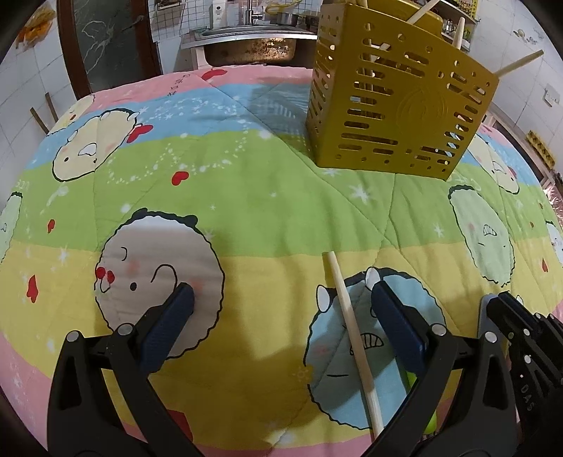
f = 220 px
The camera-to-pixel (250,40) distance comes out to 67.5cm.
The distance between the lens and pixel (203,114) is 19.6cm.
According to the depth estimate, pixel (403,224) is 14.0cm from the camera.
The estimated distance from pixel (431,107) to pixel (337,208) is 11.1cm.
